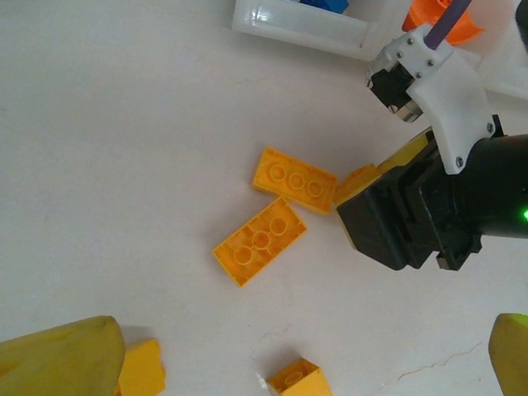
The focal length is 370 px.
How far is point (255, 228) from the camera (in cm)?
25.0
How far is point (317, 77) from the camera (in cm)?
31.7
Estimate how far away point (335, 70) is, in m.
0.33
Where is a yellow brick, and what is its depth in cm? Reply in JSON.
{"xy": [283, 175], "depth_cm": 27.7}
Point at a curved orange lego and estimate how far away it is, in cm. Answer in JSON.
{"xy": [431, 2], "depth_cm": 31.9}
